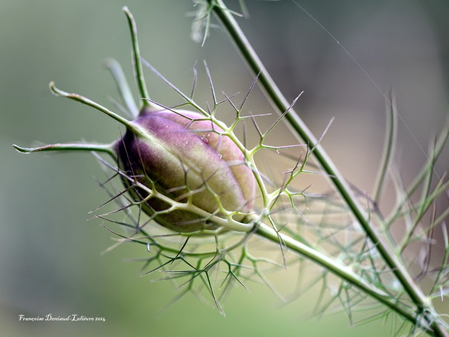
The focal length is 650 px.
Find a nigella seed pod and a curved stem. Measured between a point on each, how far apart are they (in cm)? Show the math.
Nigella seed pod: pixel (174, 160), depth ~ 10.1 cm
Curved stem: pixel (337, 269), depth ~ 11.5 cm
Offset in the image plane ~ 3.4 cm
Depth offset = 11.5 - 10.1 = 1.4 cm
Distance = sqrt(offset in the image plane**2 + depth offset**2) = sqrt(3.4**2 + 1.4**2) = 3.7 cm
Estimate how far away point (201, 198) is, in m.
0.10
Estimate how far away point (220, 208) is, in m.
0.10
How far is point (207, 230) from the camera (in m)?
0.10
